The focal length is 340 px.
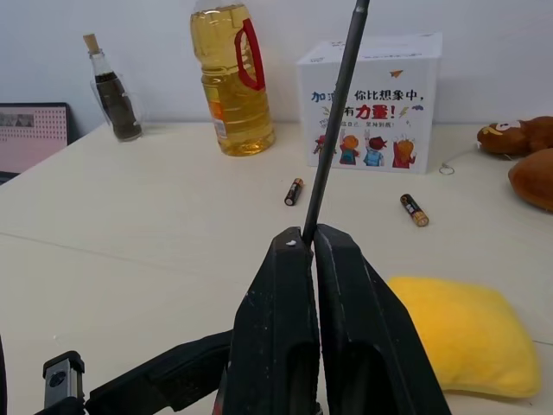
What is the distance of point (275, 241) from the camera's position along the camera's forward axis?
85 millimetres

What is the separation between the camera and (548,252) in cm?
32.0

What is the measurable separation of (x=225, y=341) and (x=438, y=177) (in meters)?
0.396

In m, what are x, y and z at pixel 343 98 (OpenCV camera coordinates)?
(0.020, -0.030, 0.094)

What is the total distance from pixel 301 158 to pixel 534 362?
0.387 m

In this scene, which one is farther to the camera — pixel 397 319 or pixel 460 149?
pixel 460 149

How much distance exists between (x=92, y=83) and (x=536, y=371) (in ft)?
2.497

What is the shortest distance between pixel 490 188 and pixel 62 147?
91.8 cm

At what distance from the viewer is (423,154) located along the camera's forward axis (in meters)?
0.444

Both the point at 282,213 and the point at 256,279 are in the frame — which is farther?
the point at 282,213

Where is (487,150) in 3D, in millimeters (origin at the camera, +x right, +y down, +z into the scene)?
(302, -77, 467)

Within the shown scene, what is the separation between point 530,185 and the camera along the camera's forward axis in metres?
0.362

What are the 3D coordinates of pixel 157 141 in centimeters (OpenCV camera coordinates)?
(-22.9, -12.9, 67.4)

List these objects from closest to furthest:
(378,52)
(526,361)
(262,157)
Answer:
(526,361) → (378,52) → (262,157)

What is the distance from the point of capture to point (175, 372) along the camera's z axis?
14.2 cm

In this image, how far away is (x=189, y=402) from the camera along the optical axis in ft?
0.498

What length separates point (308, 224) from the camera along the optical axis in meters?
0.101

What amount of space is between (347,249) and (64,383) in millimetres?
126

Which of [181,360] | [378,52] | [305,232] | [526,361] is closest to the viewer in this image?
[305,232]

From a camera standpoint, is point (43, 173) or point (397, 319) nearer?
point (397, 319)

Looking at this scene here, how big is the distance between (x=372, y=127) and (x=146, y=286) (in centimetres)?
34.2

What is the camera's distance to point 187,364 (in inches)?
5.65

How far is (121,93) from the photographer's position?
655 millimetres
